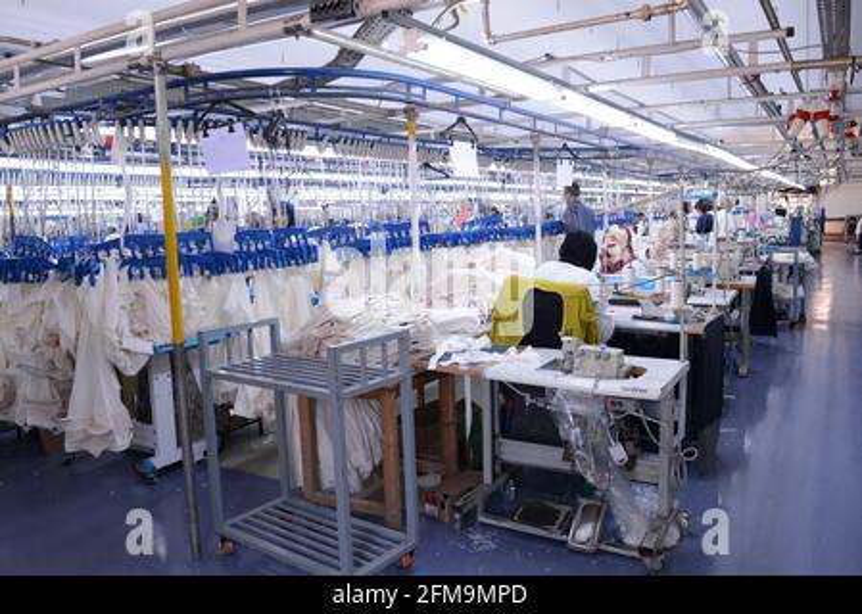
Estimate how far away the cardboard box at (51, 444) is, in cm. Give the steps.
Opposite edges: (50, 430), (50, 455)
Physical size ≈ 14.7 cm
Size in the image = 455 − 430 = 25 px
Focal length ≈ 650 px
Distance from the camera = focal length × physical size / size in the image = 650 × 14.7 / 25 = 382.2 cm
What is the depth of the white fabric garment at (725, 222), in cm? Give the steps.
Opposite edges: (725, 209), (725, 238)
Physical size ≈ 29.6 cm
Size in the image = 238 − 209 = 29 px
Distance from the camera = focal length × physical size / size in the image = 650 × 29.6 / 29 = 663.4 cm
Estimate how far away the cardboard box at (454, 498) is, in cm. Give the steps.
Opposite edges: (422, 508), (482, 480)
Physical size ≈ 29.0 cm
Size in the image = √((482 − 422)² + (508 − 480)²) = 66 px
Distance from the camera = focal length × physical size / size in the image = 650 × 29.0 / 66 = 285.6 cm
